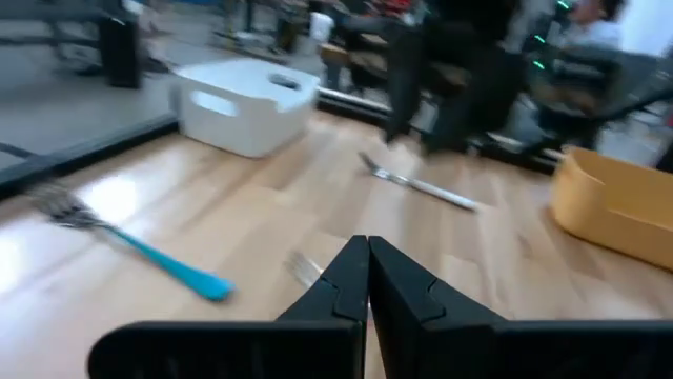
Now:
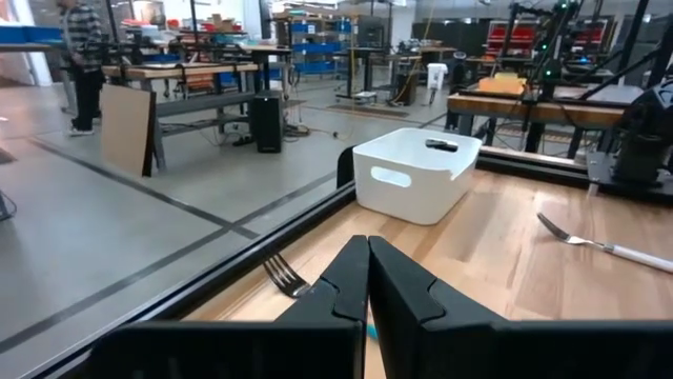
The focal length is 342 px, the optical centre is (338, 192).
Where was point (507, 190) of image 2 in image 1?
[344, 131]
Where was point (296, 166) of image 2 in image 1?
[154, 106]
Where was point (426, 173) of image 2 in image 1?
[253, 102]
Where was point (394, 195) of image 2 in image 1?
[220, 124]
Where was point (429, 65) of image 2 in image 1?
[313, 14]
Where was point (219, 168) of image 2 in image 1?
[52, 101]
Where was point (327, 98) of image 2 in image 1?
[202, 34]
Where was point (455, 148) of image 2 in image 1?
[298, 87]
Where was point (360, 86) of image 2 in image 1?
[239, 26]
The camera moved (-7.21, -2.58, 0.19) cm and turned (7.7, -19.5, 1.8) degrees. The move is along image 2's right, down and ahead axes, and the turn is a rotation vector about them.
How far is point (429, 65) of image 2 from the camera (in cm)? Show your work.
In image 1: (313, 14)
Lens distortion: small
With the camera's turn undone = (313, 14) rotated by (-7.7, 19.5, -1.8) degrees = (425, 64)
Disparity in x = 425 - 429 = -4 px, too small to triangulate
Depth ≈ 549.0 cm
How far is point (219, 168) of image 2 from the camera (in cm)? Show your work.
In image 1: (52, 101)
Lens distortion: small
With the camera's turn undone = (52, 101) rotated by (-7.7, 19.5, -1.8) degrees = (213, 167)
Disparity in x = 213 - 219 = -6 px, too small to triangulate
Depth ≈ 312.5 cm
